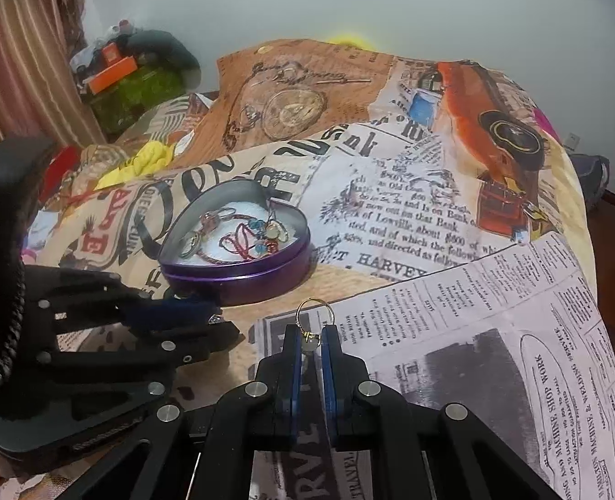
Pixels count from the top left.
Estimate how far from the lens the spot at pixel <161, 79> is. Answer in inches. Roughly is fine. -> 49 in
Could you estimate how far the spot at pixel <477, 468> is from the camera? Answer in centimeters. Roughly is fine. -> 4 cm
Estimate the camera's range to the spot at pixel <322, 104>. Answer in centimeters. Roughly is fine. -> 45 cm
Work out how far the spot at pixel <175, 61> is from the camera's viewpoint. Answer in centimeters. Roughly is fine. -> 122 cm
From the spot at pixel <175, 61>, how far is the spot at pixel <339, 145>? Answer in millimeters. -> 1568 mm
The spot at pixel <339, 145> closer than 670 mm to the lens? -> Yes
